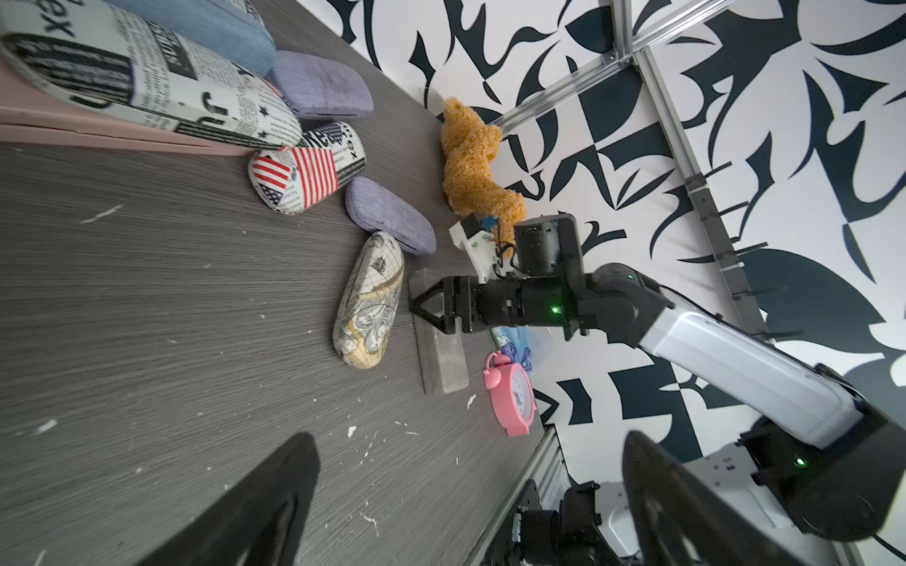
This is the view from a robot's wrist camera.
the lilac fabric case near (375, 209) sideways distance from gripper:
left: 104 millimetres
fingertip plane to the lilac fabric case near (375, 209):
314 millimetres
